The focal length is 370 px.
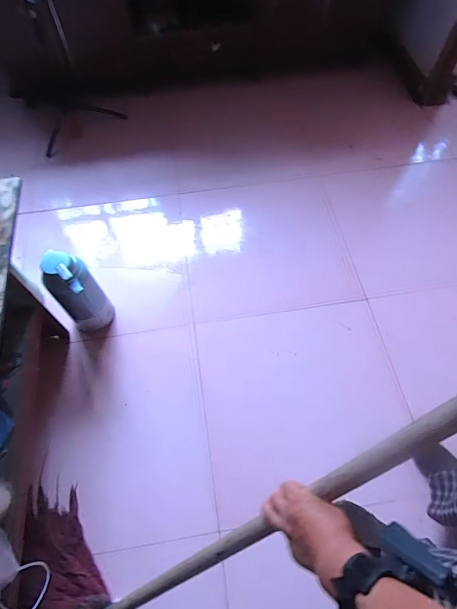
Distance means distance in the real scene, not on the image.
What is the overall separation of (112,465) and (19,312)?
49.2 centimetres

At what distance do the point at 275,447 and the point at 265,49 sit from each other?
1745mm

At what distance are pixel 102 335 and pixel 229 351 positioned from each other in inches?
16.19

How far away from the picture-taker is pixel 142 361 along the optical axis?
115.5 cm

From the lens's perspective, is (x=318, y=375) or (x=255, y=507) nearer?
(x=255, y=507)

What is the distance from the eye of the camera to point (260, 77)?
1.92 meters

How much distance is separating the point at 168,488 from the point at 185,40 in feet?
5.62

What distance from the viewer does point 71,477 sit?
100.5cm

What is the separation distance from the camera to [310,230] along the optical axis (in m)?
1.51

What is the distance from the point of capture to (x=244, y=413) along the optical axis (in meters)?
1.13

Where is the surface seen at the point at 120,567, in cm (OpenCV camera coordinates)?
(-26.2, 63.7, 89.0)

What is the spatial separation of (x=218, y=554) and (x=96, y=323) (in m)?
0.79

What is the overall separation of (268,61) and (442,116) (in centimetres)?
87.0

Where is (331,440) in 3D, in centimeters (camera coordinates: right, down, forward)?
(30.8, 40.6, 109.3)

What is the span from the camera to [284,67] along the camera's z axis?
1917 millimetres

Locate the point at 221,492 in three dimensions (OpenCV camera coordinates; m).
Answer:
(-0.019, 0.520, 1.015)

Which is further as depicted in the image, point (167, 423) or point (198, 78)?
point (198, 78)

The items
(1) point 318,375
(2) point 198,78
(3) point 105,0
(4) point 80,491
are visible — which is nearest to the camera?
(4) point 80,491

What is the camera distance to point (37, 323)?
0.99 metres

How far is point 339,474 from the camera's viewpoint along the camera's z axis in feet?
1.45

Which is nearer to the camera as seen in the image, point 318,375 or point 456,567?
point 456,567

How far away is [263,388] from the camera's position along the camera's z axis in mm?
1150

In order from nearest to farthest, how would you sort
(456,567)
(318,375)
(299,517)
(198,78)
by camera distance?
(299,517)
(456,567)
(318,375)
(198,78)
